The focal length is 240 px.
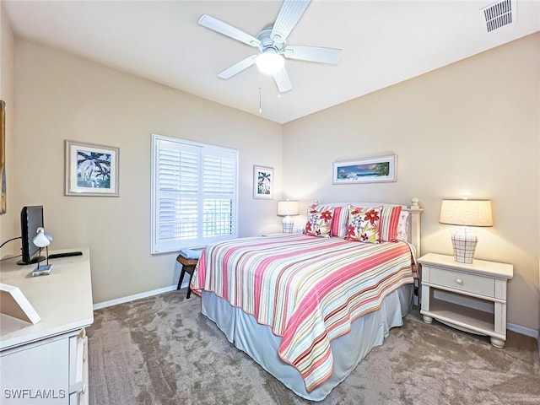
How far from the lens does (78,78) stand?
2643 mm

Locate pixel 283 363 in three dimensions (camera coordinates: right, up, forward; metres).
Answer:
(0.09, -1.09, 1.66)

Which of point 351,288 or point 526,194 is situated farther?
point 526,194

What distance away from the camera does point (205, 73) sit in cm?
296

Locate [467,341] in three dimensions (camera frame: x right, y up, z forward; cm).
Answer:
(179, -126, 221)

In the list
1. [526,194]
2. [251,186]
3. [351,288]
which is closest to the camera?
[351,288]

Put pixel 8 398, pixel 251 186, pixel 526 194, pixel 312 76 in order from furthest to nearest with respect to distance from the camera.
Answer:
pixel 251 186
pixel 312 76
pixel 526 194
pixel 8 398

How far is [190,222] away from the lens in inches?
140

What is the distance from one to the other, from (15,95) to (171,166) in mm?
1572

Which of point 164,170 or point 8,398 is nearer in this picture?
point 8,398

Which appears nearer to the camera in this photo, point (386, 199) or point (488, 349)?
point (488, 349)

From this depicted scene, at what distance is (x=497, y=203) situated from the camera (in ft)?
8.11

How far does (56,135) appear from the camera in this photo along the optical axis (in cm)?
253

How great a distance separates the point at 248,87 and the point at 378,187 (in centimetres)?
227

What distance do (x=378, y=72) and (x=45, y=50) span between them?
359 centimetres

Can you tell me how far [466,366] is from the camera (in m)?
1.87

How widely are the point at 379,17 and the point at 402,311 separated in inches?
110

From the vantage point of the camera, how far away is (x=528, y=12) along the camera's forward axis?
2023mm

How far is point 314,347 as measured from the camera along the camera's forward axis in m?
1.42

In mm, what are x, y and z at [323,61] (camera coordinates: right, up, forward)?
(468, 1234, 2125)

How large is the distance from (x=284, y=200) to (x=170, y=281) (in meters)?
2.46

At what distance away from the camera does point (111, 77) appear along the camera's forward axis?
286 centimetres

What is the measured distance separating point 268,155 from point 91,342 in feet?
11.8
